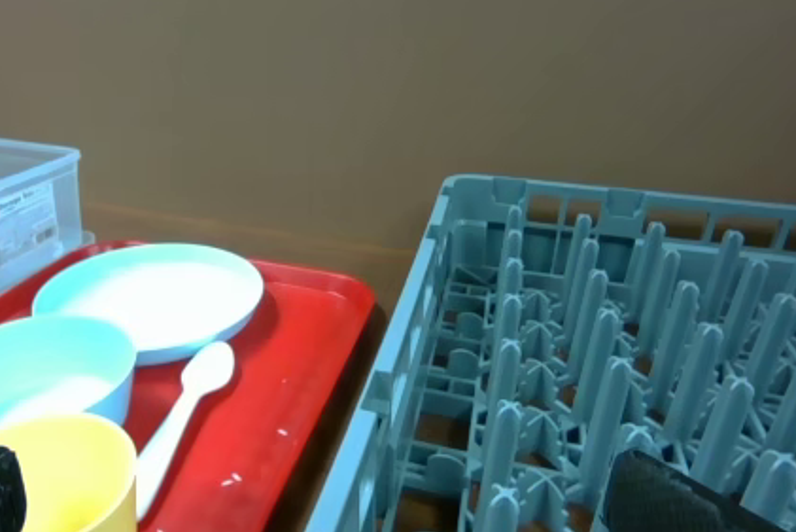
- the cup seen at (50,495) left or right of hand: left
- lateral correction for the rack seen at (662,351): right
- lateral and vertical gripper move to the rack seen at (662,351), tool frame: right: 9.4 in, down: 6.6 in
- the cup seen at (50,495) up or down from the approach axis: down
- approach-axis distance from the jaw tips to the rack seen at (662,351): 11.4 in
